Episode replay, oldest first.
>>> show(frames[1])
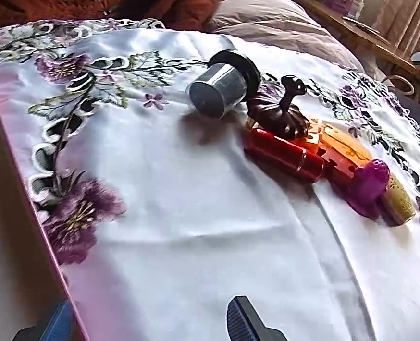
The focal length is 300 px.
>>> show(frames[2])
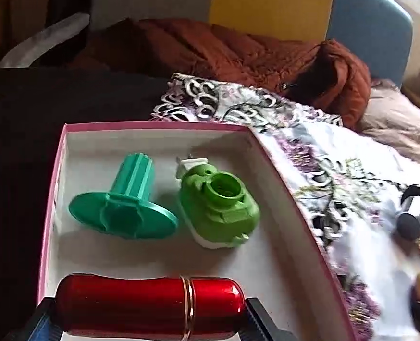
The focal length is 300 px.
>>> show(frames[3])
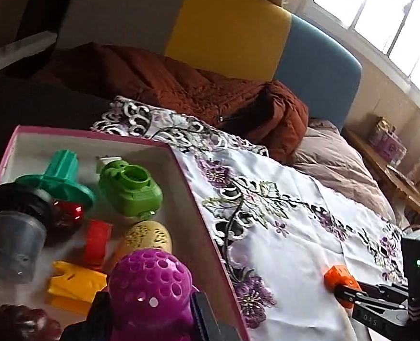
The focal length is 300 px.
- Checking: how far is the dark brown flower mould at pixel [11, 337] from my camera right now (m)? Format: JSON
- {"answer_m": 0.09}
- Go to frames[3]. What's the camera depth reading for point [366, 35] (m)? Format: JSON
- {"answer_m": 1.31}
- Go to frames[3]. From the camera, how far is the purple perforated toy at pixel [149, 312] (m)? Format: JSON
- {"answer_m": 0.08}
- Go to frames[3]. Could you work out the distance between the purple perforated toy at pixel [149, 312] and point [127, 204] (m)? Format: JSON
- {"answer_m": 0.17}
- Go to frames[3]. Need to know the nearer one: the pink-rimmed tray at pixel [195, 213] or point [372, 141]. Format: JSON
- {"answer": "pink-rimmed tray at pixel [195, 213]"}
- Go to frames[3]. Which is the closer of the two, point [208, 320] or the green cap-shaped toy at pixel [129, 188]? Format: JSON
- {"answer": "point [208, 320]"}
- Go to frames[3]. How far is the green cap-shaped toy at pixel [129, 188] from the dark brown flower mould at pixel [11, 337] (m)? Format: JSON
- {"answer_m": 0.18}
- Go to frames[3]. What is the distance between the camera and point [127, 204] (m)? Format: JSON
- {"answer_m": 0.25}
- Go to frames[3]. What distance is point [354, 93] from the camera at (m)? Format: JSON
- {"answer_m": 1.12}
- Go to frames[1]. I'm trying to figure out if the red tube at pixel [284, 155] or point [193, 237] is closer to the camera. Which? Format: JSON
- {"answer": "point [193, 237]"}
